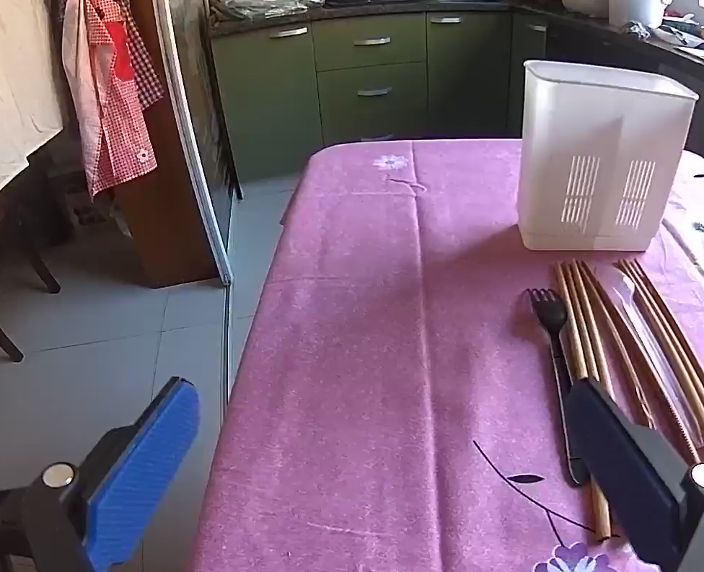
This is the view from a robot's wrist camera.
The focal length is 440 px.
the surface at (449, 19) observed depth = 1.578 m
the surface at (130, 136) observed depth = 1.046 m
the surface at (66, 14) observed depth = 0.808 m
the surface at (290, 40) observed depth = 1.550 m
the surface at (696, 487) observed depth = 0.058 m
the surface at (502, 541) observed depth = 0.196 m
